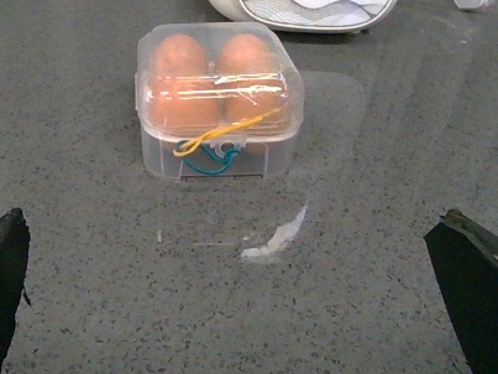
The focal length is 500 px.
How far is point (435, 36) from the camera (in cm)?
52.8
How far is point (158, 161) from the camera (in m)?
0.30
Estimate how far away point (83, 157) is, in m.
0.32
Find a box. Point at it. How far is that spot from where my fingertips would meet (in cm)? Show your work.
Where the fingertips would meet: at (228, 228), depth ≈ 10.2 cm
Box: at (219, 86), depth ≈ 28.0 cm
Forward = object depth - fingertip depth = 28.0 - 10.2 = 17.8 cm
Right of the fingertips ≈ 1.1 cm
Down from the fingertips ≈ -4.3 cm
Distance = sqrt(forward^2 + right^2 + down^2) = sqrt(17.8^2 + 1.1^2 + (-4.3)^2) = 18.3 cm
